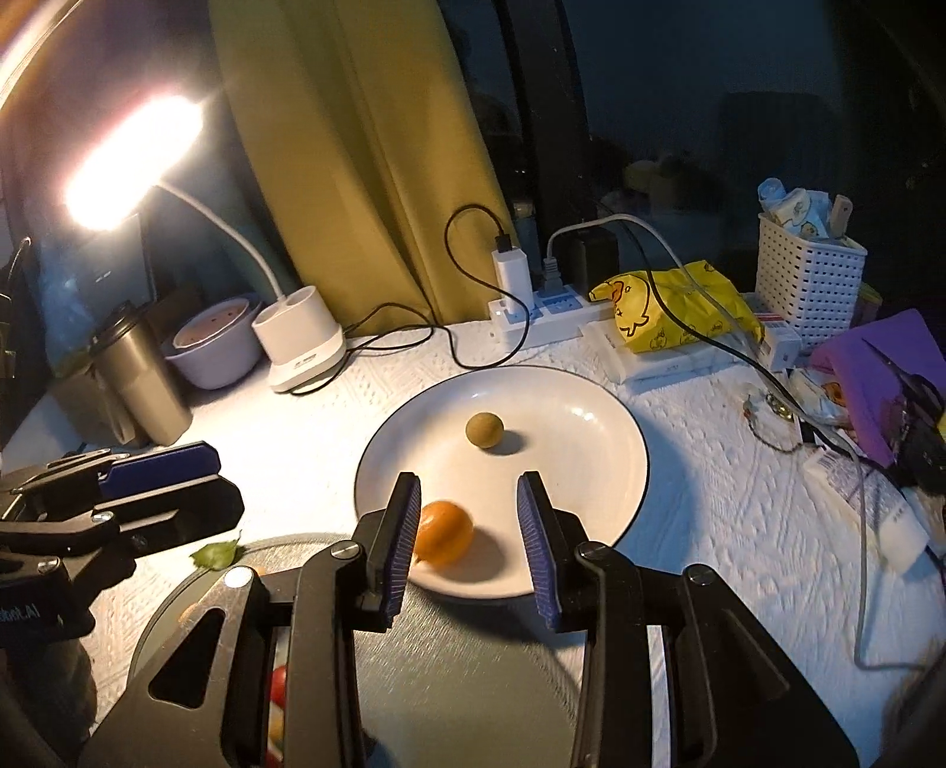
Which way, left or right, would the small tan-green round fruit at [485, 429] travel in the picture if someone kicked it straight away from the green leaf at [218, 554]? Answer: right
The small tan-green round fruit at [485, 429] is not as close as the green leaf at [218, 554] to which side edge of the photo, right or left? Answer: left
